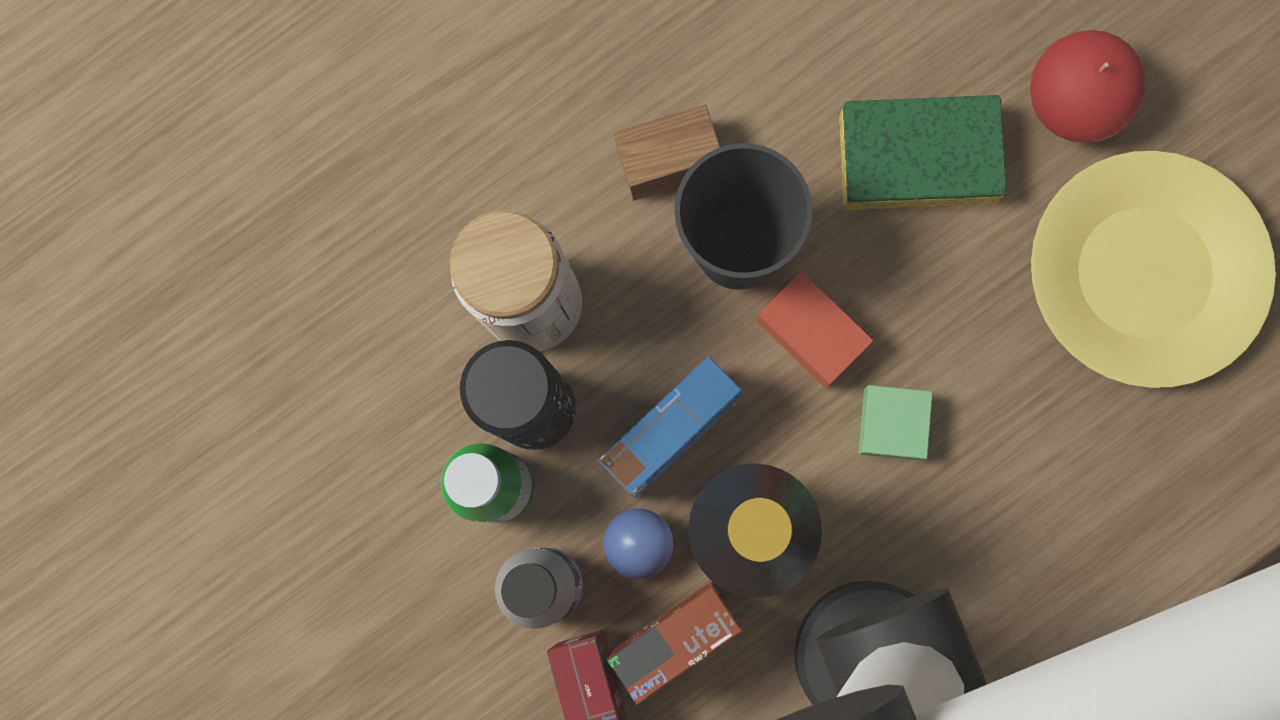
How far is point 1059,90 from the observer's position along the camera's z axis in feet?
2.84

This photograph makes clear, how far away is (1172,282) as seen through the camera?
35.39 inches

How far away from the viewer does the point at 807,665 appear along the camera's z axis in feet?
2.79

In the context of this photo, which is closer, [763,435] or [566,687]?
[566,687]

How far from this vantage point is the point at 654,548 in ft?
2.81

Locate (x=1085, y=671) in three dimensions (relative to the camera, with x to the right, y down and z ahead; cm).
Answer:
(14.3, 10.0, 45.8)

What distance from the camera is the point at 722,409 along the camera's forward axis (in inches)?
33.24

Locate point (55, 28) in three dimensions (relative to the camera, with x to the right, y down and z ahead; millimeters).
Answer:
(-392, -222, 956)

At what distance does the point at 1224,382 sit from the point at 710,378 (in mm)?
329

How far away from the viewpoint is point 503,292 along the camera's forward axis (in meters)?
0.78

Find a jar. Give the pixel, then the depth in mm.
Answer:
(516, 279), 777 mm

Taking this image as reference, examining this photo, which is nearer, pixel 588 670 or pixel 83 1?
pixel 588 670

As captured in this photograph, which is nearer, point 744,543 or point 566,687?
point 744,543

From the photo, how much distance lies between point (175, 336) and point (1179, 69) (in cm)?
67.2

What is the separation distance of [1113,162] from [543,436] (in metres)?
0.40

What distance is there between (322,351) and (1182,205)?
1.824ft

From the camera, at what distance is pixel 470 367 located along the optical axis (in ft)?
2.56

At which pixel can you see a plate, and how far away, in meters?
[1153,269], 0.900 meters

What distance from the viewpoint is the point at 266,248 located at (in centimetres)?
93.1
